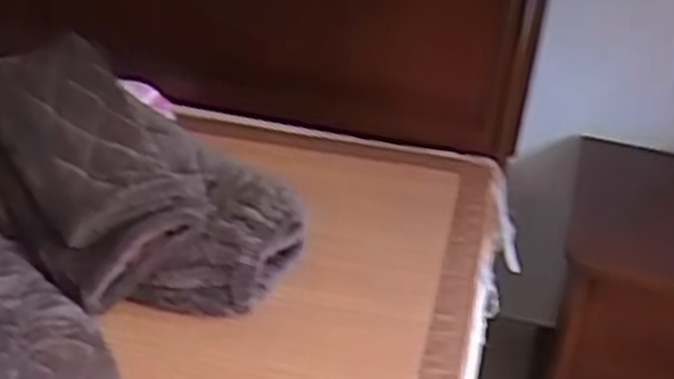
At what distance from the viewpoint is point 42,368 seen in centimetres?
92.0

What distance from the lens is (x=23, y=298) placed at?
104.1cm

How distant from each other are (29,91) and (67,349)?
38.2cm

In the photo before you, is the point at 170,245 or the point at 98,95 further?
the point at 98,95

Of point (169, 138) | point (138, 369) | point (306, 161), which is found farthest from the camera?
point (306, 161)

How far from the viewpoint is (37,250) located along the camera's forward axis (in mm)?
1119

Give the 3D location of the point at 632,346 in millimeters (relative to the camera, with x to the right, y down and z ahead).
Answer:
(420, 224, 1295)

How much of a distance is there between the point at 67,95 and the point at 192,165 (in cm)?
19.6

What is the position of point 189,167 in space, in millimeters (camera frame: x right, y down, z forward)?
(-209, -31, 1272)

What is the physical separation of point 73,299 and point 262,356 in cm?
24.1

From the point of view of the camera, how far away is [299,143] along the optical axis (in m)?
1.502

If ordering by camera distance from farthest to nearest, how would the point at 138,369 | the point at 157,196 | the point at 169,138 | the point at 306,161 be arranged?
the point at 306,161 > the point at 169,138 > the point at 157,196 > the point at 138,369

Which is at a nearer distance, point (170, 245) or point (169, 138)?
point (170, 245)

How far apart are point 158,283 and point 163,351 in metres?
0.092

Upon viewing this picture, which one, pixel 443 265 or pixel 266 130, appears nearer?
pixel 443 265

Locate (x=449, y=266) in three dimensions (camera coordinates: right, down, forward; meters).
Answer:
(0.152, 0.105, 1.228)

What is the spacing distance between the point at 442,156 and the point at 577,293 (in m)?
0.351

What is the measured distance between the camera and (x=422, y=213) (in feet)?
4.489

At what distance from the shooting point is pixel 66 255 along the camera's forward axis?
1.102 meters

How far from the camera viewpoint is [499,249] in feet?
4.350

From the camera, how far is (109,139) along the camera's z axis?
3.835 ft

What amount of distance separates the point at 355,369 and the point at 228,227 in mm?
244

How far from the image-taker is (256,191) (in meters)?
1.186
